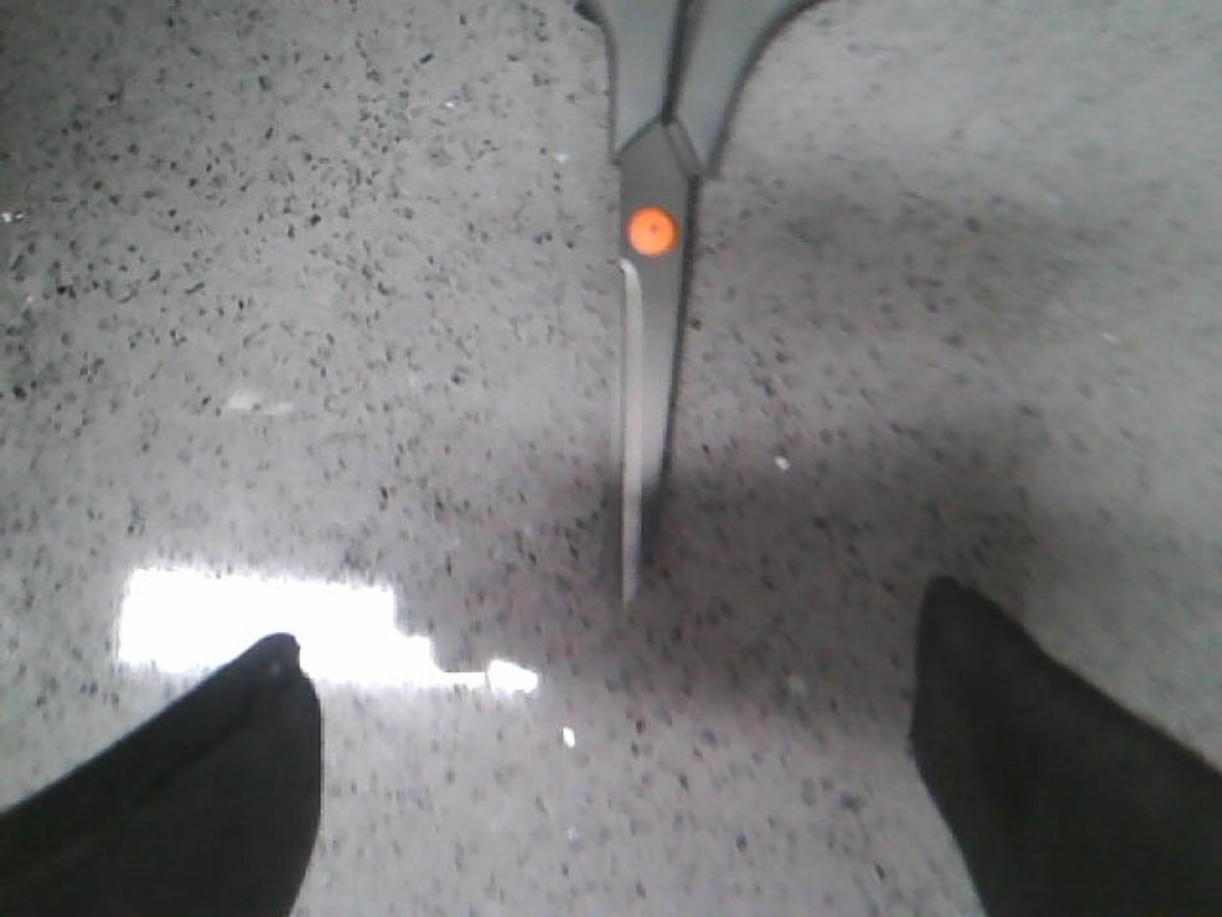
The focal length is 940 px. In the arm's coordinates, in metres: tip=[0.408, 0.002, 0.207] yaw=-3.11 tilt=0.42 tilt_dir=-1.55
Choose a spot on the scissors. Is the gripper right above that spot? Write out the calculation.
Scissors: pixel (680, 56)
Spot straight below the gripper: (623, 605)
Gap right in the image ≈ 0.016 m
Gap up in the image ≈ 0.120 m
Image right, in the arm's axes = (cos(yaw), sin(yaw)) = (cos(-3.11), sin(-3.11)) = (-1.000, -0.032)
Image up, in the arm's axes = (-sin(yaw), cos(yaw)) = (0.032, -1.000)
Move = gap right × image right + gap up × image up = 0.016 × (-1.000, -0.032) + 0.120 × (0.032, -1.000) = (-0.012, -0.121) m
Goal = tip + move = (0.408, 0.002) + (-0.012, -0.121) = (0.396, -0.119) m
Distance to move = √((-0.012)² + (-0.121)²) = 0.122 m
Lined up (within 0.02 m)? 0.122 ≥ 0.02, so no
